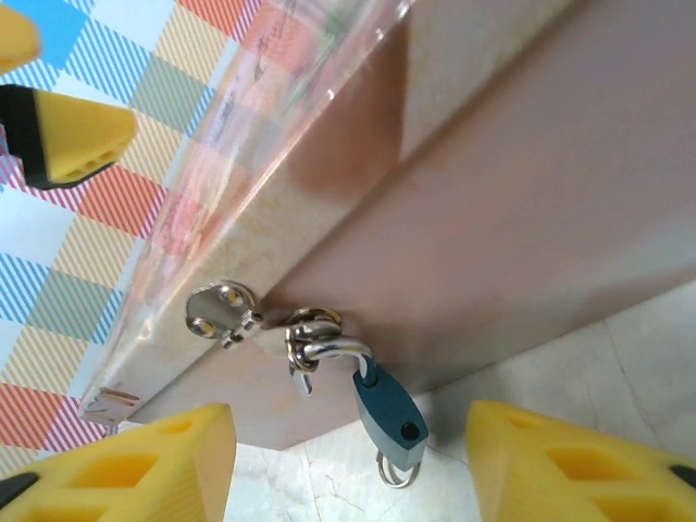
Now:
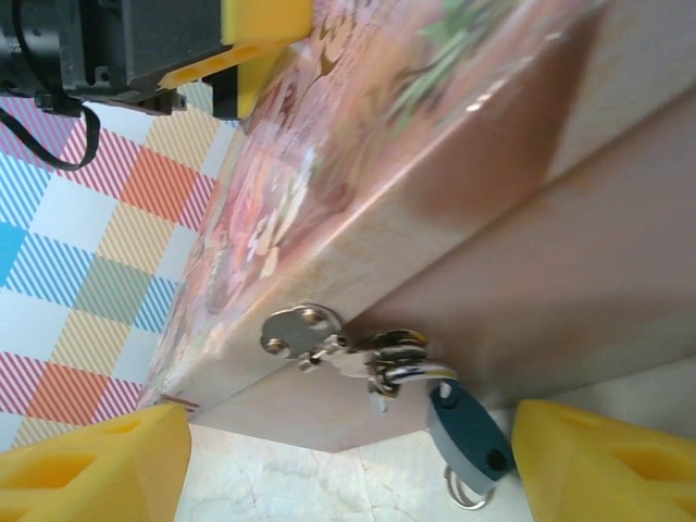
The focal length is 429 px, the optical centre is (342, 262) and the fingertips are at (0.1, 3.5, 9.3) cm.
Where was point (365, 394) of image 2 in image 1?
[289, 374]
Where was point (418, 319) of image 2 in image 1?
[328, 296]
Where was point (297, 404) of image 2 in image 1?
[232, 394]
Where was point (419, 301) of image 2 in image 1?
[325, 278]
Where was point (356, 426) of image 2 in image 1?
[296, 418]
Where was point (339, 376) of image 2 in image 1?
[268, 359]
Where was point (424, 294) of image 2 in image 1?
[328, 270]
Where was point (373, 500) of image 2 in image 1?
[316, 491]
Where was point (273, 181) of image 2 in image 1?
[209, 178]
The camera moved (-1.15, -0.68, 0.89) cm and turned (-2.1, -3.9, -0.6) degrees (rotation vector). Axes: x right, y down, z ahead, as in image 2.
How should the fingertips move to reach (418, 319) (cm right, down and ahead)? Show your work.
Match in image 1: (328, 296)
Lens distortion: small
With the camera's turn undone = (328, 296) rotated by (2.1, 3.9, 0.6) degrees = (357, 280)
Parallax in x = 357 − 418 = -61 px
Pixels from centre = 357 − 342 = 15 px
Depth = (focal length × move right − pixels from centre × move ahead) / parallax = (429 × (-1.15) − 15 × 0.89) / (-61) = (-493.35 − 13.35) / (-61) = -506.7 / (-61) = 8.3 cm
Right of the camera = (x − centre x) × depth / focal length = (418 − 342) × 8.3 / 429 = 1.5 cm
Down from the camera = (y − centre y) × depth / focal length = (319 − 262) × 8.3 / 429 = 1.1 cm
Offset = (right, down, depth) − fingertips = (1.5, 1.1, 8.3) − (0.1, 3.5, 9.3) = (1.4, -2.4, -1.0) cm
Between the fingers? no
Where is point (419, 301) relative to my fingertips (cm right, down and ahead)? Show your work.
Match in image 1: (325, 278)
Lens distortion: small
With the camera's turn undone = (325, 278) rotated by (2.1, 3.9, 0.6) degrees = (354, 262)
Parallax in x = 354 − 419 = -65 px
Pixels from centre = 354 − 342 = 12 px
Depth = (focal length × move right − pixels from centre × move ahead) / parallax = (429 × (-1.15) − 12 × 0.89) / (-65) = (-493.35 − 10.68) / (-65) = -504.03 / (-65) = 7.8 cm
Right of the camera = (x − centre x) × depth / focal length = (419 − 342) × 7.8 / 429 = 1.4 cm
Down from the camera = (y − centre y) × depth / focal length = (301 − 262) × 7.8 / 429 = 0.7 cm
Offset = (right, down, depth) − fingertips = (1.4, 0.7, 7.8) − (0.1, 3.5, 9.3) = (1.3, -2.8, -1.5) cm
Between the fingers? no
